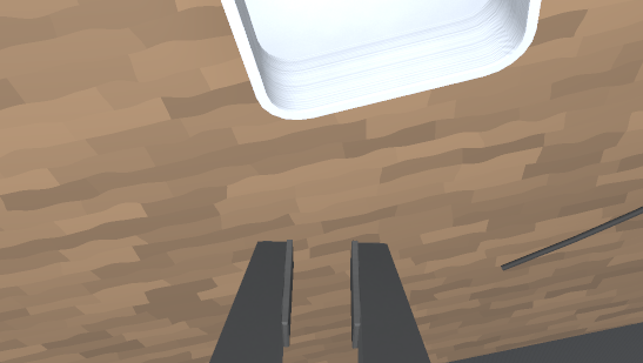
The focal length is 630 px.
(1) Depth check: which is nearer the camera, the tray at x=404, y=11 or the spot at x=510, y=126?
Solution: the tray at x=404, y=11
(2) What distance is the spot at x=156, y=79 from the camera at (centimetres)?
Solution: about 30.9 centimeters
(3) What is the range offset of the spot at x=315, y=330 behind the spot at x=367, y=14 (centimetres)?
Solution: about 30.0 centimeters
(4) How far is the spot at x=459, y=85 from where the picture was taken (centimetres)?
Solution: about 35.2 centimeters
